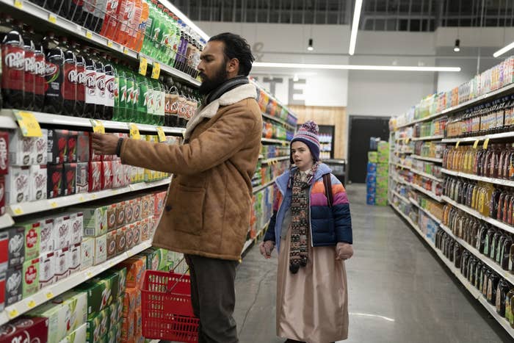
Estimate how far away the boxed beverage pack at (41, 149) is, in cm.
204.9
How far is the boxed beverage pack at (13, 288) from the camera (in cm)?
190.2
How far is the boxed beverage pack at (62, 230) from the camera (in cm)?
227.1
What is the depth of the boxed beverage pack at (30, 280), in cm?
202.0
